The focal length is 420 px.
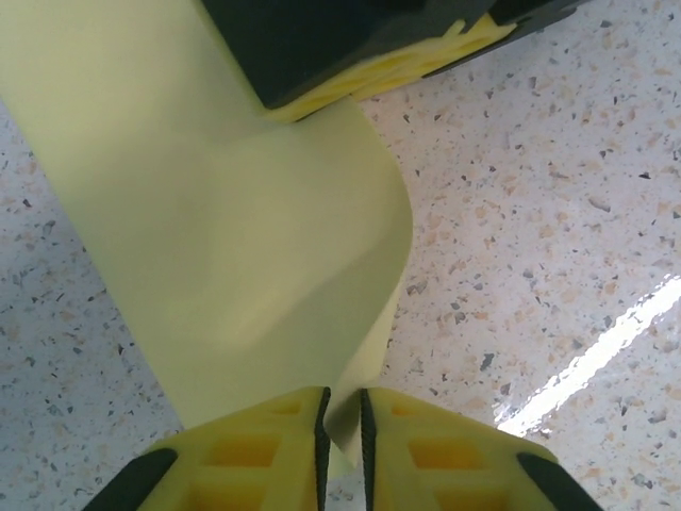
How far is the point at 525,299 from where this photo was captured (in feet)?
0.387

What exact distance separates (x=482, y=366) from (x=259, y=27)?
0.102 meters

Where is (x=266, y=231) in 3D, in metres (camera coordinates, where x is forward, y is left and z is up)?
(0.125, 0.022, 0.007)

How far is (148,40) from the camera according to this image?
0.132 metres

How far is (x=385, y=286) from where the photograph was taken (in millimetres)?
122

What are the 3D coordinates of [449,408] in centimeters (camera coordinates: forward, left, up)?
(11.9, -3.1, -4.4)

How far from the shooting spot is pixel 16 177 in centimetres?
14.1

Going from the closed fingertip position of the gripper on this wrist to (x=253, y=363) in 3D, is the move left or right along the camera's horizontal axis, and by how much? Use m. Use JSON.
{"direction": "left", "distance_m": 0.028}

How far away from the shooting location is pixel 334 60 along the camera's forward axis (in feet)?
0.200

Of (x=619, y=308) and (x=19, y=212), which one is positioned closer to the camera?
(x=619, y=308)

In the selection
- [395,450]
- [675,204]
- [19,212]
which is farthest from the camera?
[19,212]

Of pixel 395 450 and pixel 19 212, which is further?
pixel 19 212

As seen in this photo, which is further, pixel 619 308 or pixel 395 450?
pixel 619 308

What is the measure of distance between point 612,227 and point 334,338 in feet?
0.280

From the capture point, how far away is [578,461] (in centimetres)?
11.4

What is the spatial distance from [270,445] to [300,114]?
78mm

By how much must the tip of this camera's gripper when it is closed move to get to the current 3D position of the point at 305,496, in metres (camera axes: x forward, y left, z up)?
(-0.036, 0.006, 0.001)

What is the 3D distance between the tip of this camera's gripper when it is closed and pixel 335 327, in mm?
33

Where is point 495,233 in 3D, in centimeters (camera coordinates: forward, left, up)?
(12.0, -4.5, 0.6)

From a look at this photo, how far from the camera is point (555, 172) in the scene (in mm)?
119

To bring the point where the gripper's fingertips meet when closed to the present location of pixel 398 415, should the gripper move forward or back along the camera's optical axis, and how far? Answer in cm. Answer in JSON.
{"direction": "back", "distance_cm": 1.9}

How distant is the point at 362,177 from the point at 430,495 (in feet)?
0.291

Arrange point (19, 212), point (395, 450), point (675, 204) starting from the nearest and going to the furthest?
point (395, 450)
point (675, 204)
point (19, 212)

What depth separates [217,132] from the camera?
0.128m

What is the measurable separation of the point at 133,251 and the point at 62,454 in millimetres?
70

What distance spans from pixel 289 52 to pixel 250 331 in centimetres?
8.4

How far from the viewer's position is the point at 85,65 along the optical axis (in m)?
0.134
